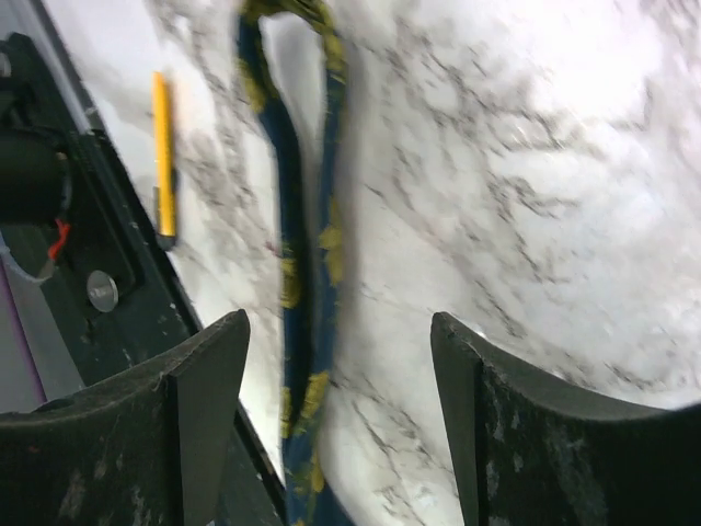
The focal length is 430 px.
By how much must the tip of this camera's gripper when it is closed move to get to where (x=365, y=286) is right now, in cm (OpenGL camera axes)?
(1.2, 0.9, -7.0)

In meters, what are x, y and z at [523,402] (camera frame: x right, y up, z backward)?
(0.028, -0.023, -0.071)

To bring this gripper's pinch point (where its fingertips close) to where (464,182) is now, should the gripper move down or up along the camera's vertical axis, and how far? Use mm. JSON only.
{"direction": "up", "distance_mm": 57}

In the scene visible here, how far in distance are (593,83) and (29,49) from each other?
352mm

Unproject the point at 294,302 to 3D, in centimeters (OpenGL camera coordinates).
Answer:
(-2.9, -1.8, -20.9)

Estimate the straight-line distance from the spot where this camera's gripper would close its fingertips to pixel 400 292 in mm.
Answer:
69

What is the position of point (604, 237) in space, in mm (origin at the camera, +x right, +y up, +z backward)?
(100, 12, -170)

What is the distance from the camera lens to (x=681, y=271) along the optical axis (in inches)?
6.34

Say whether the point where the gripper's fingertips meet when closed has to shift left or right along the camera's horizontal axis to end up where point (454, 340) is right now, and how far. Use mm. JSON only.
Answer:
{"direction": "right", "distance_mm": 32}

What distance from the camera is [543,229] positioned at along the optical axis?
18.0 cm

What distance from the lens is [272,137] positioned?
202mm

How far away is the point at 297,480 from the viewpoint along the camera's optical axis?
0.228 metres

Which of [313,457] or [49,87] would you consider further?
[49,87]

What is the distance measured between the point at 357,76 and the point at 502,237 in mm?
101

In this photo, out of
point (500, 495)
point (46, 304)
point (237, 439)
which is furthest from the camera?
point (46, 304)

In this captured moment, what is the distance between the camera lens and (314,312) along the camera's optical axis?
0.218 meters

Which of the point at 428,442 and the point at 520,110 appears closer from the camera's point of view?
the point at 520,110

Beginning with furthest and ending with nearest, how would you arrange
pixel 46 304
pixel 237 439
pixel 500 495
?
1. pixel 46 304
2. pixel 237 439
3. pixel 500 495

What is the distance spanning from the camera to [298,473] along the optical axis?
8.97 inches

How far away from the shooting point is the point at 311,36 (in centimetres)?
21.0

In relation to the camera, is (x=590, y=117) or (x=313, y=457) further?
(x=313, y=457)

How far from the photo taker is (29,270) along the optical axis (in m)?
0.345

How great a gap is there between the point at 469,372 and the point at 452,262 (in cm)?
10.5

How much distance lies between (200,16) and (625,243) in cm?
24.2

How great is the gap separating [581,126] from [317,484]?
0.728 ft

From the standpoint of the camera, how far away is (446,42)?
18.4cm

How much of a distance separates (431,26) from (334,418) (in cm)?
20.2
